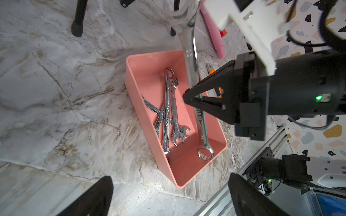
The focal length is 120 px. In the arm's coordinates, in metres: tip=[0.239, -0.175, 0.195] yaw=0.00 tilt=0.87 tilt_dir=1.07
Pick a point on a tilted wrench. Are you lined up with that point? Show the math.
Tilted wrench: at (191, 61)
Spot straight below the gripper: (127, 161)
Gap right in the image ≈ 0.038 m
Gap up in the image ≈ 0.123 m
Image right, in the arm's axes = (cos(yaw), sin(yaw)) = (cos(0.00), sin(0.00)) = (1.000, 0.000)
Image up, in the arm's axes = (-sin(yaw), cos(yaw)) = (0.000, 1.000)
Move = gap right × image right + gap up × image up = 0.038 × (1.000, 0.000) + 0.123 × (0.000, 1.000) = (0.038, 0.123) m
Target = tip + move = (0.239, -0.175) + (0.038, 0.123) = (0.277, -0.052) m
Length of the move = √(0.038² + 0.123²) = 0.129 m
Lined up (within 0.02 m)? 0.129 ≥ 0.02, so no
